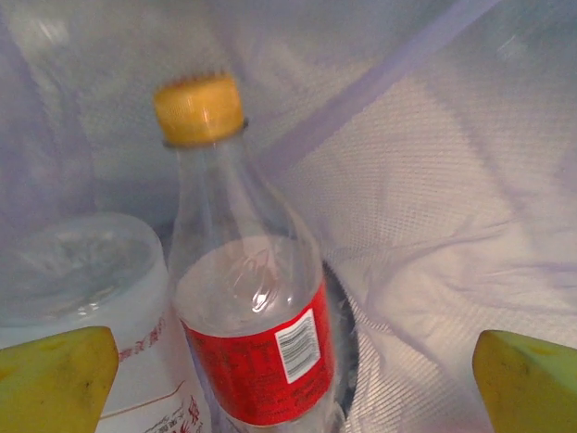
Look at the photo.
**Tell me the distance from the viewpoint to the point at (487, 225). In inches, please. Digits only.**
5.7

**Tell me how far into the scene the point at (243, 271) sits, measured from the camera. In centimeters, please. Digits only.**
14.3

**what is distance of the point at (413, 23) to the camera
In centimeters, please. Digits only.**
10.5

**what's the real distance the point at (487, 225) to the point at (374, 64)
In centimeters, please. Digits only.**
8.0

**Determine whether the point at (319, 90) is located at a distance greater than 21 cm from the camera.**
No

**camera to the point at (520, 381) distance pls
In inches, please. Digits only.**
3.0

